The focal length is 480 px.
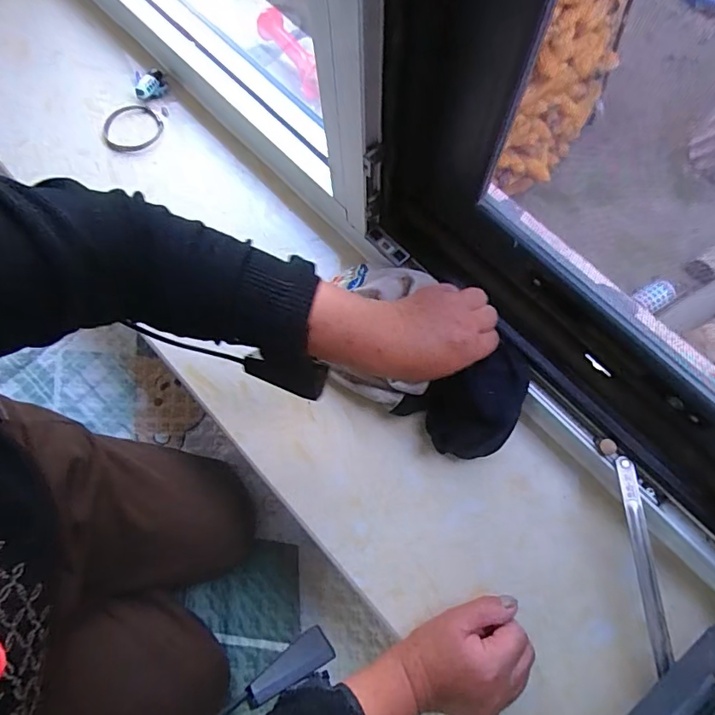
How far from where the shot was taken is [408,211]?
0.48 metres

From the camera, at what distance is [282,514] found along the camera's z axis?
62.8 cm

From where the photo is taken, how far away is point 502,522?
45.1 cm

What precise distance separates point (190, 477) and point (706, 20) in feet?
7.79

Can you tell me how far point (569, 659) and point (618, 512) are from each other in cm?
13.4

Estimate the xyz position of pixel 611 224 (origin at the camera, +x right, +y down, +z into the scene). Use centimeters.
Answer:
(82.8, -43.3, 157.6)

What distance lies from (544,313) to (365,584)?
1.004ft

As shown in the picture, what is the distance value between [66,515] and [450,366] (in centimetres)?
37.8

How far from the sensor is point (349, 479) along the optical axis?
469 mm

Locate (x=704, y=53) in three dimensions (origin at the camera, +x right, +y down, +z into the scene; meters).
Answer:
(1.288, -1.129, 1.795)

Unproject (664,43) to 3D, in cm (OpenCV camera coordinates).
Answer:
(114.2, -117.1, 180.0)

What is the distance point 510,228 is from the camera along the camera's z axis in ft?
1.41

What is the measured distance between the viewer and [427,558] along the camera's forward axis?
0.45 metres

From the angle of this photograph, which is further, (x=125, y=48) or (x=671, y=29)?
(x=671, y=29)

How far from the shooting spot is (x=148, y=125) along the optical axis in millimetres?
601

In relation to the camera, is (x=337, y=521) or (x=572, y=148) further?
(x=572, y=148)

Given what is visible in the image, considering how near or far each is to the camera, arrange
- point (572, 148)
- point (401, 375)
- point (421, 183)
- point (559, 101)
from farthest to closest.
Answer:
point (572, 148)
point (559, 101)
point (421, 183)
point (401, 375)

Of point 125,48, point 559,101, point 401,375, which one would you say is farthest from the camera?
point 559,101

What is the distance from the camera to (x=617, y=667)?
0.40 m

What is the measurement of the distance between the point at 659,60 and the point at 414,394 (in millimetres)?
2021

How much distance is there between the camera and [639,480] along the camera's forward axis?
0.43m

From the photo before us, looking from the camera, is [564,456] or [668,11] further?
[668,11]

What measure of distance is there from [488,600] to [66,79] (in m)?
0.79
